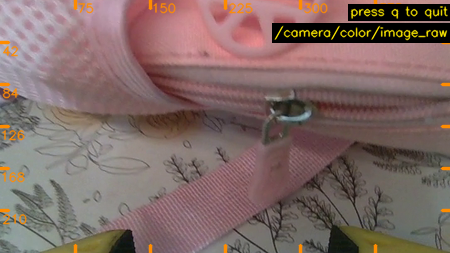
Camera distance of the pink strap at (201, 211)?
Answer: 11.6 cm.
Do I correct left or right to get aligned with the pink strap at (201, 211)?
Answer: Left.
